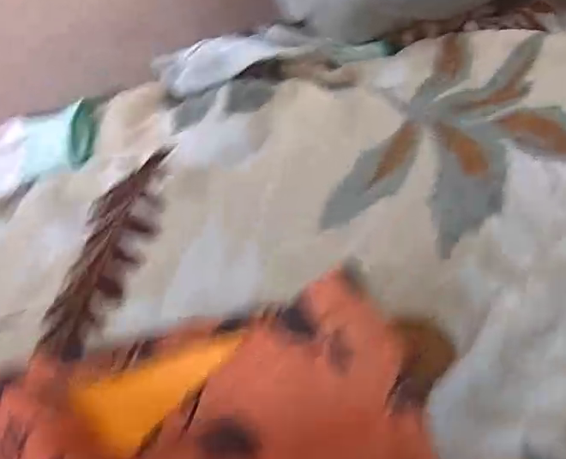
(1) How far away from the viewer does the point at column 65, row 428 sit, in m? No need to be exact.
Solution: ~0.19 metres
(2) Tell which is farther away: the point at column 181, row 73 or the point at column 184, row 298.
Solution: the point at column 181, row 73
(3) Taking depth into account, what's the distance between the point at column 184, row 298 and the point at column 368, row 33, in m? No need to be exact.
Solution: ~0.20 metres
(4) What distance is the point at column 373, row 83 from the camera at, in m? No need to be exact.
Solution: ~0.31 metres
(5) How far away does the point at column 523, row 422 sit from the point where this was shot, in m? No need to be exact.
Solution: ~0.17 metres
(6) The point at column 390, row 297 closer than the point at column 368, row 33? Write 1 for yes and 0 for no.
Solution: 1
